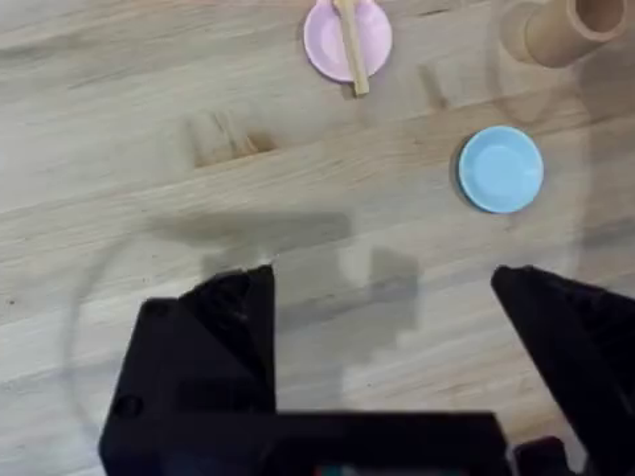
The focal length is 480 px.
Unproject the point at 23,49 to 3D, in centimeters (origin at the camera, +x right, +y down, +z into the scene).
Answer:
(-25.0, -16.0, 39.0)

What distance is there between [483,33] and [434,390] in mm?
333

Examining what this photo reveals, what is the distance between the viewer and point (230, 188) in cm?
41.9

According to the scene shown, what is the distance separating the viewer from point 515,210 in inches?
17.87

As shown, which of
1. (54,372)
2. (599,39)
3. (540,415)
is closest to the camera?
(54,372)

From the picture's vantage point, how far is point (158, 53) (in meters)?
0.41

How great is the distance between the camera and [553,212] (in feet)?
1.55

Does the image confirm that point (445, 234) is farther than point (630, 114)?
No

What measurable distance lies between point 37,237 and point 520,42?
470mm

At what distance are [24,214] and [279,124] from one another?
231 millimetres

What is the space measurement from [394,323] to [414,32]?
10.50 inches

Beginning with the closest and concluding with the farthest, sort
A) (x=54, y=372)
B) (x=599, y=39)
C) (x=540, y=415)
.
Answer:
(x=54, y=372)
(x=599, y=39)
(x=540, y=415)

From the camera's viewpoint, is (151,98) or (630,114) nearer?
(151,98)

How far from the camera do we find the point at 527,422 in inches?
18.13

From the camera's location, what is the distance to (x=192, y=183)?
16.25 inches

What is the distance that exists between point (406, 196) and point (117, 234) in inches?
10.20

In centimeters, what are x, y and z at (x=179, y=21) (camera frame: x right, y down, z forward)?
(-12.1, -19.0, 41.5)

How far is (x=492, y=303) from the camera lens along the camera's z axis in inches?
18.05

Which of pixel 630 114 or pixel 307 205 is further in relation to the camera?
pixel 630 114

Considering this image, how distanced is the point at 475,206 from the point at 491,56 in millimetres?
142

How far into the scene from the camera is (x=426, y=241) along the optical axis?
450mm

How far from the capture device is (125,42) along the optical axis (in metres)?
0.41

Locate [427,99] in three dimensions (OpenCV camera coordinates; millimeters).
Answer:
(100, -127, 454)
